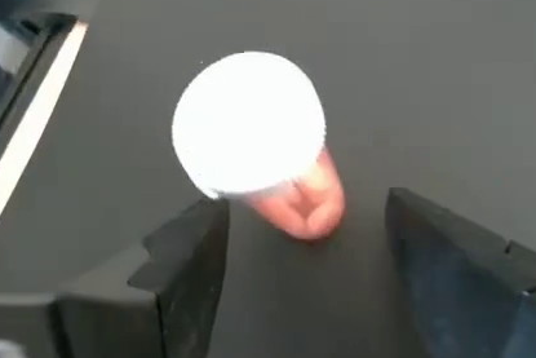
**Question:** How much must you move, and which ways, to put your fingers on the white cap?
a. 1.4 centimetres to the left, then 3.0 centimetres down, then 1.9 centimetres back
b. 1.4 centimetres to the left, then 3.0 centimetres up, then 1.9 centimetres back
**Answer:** b

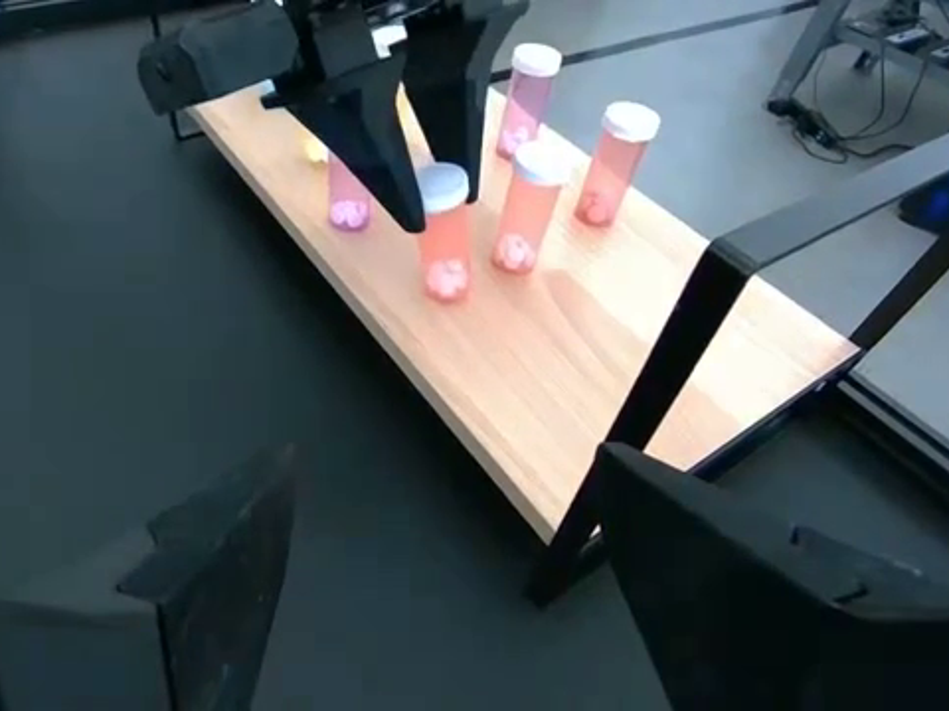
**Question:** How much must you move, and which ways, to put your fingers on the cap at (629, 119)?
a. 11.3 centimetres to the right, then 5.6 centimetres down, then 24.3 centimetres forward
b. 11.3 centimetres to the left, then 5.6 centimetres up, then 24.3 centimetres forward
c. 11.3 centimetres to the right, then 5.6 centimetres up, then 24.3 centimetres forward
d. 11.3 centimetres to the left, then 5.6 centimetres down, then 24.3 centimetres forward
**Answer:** c

